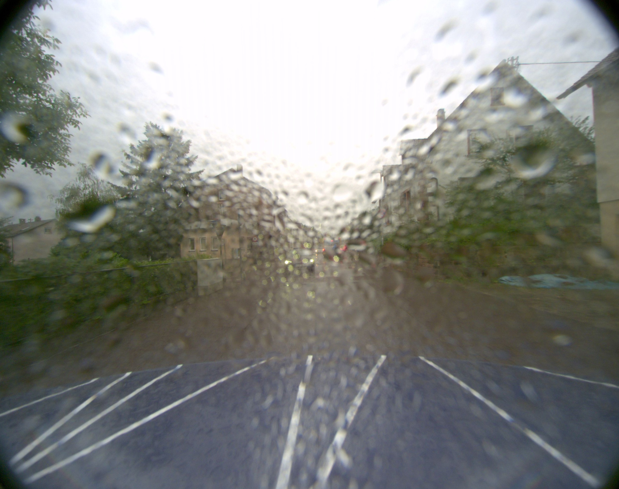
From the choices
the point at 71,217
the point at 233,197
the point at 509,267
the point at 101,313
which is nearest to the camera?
the point at 101,313

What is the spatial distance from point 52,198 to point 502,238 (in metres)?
47.8

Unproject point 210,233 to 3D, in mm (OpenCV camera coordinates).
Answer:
(-9983, -1313, 21605)

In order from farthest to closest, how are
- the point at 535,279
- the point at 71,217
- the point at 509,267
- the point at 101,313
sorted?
the point at 71,217
the point at 509,267
the point at 535,279
the point at 101,313

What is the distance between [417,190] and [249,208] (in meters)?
19.2

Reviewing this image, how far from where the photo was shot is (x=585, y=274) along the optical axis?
708cm

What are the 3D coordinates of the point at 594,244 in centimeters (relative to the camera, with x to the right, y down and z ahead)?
(959, -9, 734)

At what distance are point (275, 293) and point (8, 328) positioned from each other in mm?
5635

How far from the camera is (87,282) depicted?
370cm

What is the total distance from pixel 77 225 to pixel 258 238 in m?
28.0

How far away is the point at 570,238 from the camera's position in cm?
756

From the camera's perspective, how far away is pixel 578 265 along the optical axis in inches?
287

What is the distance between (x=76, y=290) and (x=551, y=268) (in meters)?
12.7

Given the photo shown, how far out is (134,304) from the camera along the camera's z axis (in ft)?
15.1

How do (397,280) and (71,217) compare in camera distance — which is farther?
(71,217)

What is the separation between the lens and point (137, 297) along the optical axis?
15.5 ft

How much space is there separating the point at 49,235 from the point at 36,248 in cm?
266

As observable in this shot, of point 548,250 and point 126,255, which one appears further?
point 126,255

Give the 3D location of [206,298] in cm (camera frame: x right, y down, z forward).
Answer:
(-322, 160, 671)

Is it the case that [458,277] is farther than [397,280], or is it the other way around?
[397,280]

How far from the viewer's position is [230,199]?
1051 inches

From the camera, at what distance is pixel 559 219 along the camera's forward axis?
27.8 ft

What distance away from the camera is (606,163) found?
22.8 feet
